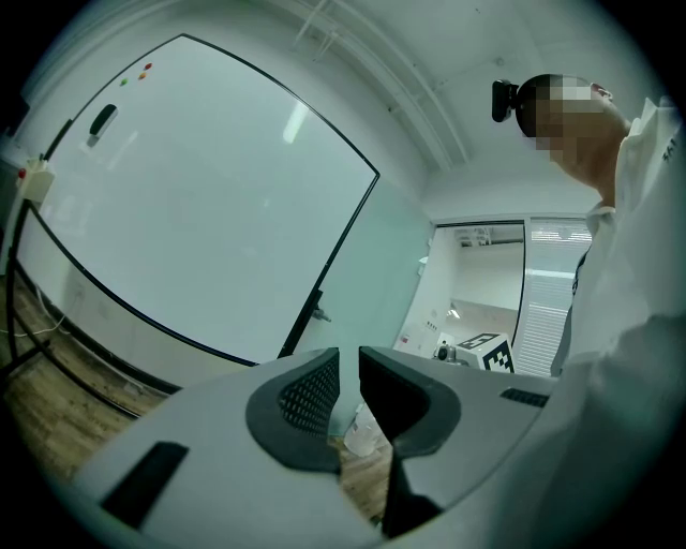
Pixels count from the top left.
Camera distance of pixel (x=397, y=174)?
approximately 148.3 cm
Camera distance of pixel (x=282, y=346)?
approximately 51.3 cm
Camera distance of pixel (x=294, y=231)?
approximately 50.9 cm
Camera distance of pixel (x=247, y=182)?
approximately 40.4 cm
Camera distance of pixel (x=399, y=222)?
approximately 132.3 cm
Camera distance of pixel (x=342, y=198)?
approximately 60.2 cm
